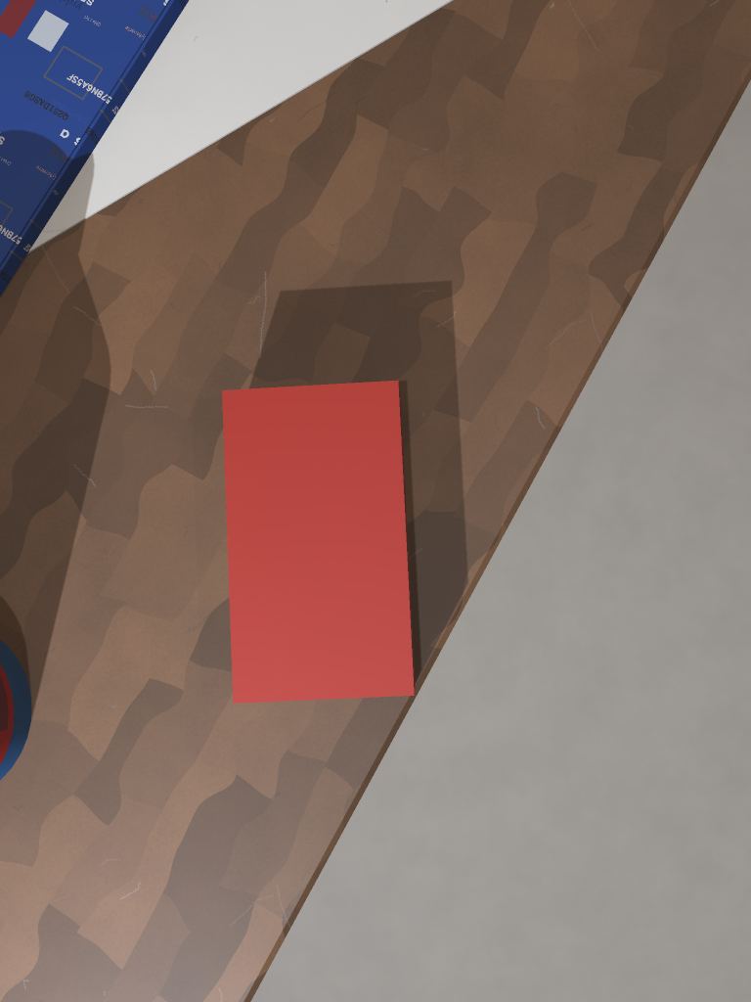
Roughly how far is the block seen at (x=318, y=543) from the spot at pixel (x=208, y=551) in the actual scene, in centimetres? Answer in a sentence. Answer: It's about 5.2 cm.
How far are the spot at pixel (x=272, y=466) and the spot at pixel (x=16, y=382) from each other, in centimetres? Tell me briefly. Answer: About 10.3 cm apart.
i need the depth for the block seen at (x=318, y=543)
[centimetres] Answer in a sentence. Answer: Its depth is about 30.3 cm.
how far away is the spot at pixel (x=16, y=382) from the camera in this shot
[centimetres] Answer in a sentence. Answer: That's 34.6 cm.
